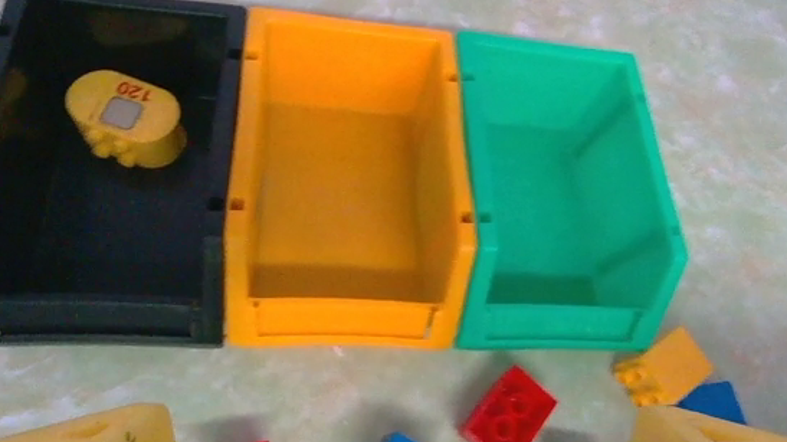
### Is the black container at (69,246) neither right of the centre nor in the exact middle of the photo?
yes

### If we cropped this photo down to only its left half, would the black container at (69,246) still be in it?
yes

